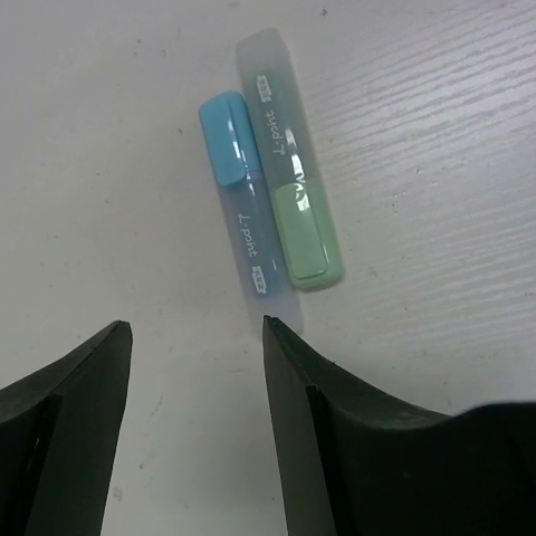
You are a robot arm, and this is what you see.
Along the camera's viewing axis, the green highlighter at (303, 217) is 18.8 centimetres out.
The green highlighter at (303, 217) has a width of 2.4 centimetres.
The camera is separated from the blue highlighter at (270, 296) by 20.4 centimetres.
